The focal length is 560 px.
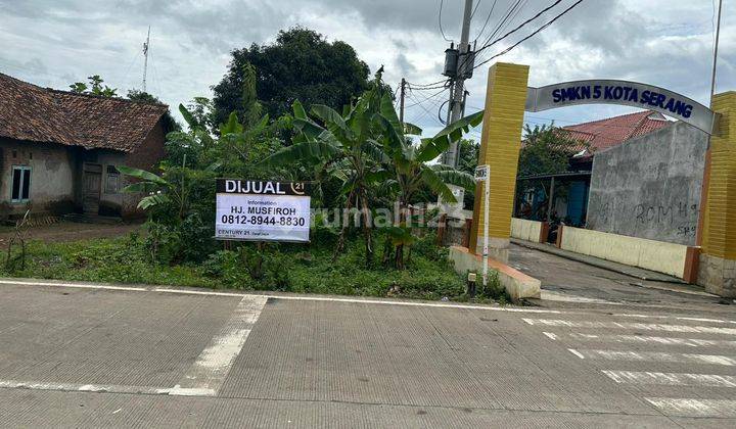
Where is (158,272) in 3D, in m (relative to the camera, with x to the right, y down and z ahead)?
(-3.96, 1.09, 10.61)

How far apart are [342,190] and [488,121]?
353cm

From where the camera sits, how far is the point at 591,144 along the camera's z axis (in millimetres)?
34844

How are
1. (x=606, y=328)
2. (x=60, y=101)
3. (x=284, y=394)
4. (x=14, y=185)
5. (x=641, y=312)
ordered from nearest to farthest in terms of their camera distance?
(x=284, y=394) → (x=606, y=328) → (x=641, y=312) → (x=14, y=185) → (x=60, y=101)

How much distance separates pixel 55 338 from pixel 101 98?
22.8 metres

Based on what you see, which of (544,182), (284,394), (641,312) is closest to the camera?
(284,394)

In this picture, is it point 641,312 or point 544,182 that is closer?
point 641,312

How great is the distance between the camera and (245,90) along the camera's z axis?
16250 millimetres

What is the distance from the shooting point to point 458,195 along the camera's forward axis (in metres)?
17.4

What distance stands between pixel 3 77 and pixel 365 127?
60.6 ft

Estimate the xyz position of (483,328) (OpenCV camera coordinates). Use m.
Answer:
(1.67, 1.66, 8.16)

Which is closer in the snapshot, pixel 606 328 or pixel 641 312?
pixel 606 328

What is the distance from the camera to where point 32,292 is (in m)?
8.71

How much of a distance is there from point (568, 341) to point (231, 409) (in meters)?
4.89

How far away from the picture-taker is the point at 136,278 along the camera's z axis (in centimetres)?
1005

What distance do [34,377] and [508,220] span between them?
30.9 feet

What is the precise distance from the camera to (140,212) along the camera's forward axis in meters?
25.6

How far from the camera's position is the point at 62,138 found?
21953 mm

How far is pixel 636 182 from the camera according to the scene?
21.7m

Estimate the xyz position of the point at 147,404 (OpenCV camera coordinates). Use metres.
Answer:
(-1.88, 1.62, 4.77)

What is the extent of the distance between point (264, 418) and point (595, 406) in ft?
10.2

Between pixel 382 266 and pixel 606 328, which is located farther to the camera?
pixel 382 266

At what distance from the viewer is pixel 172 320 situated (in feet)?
24.9
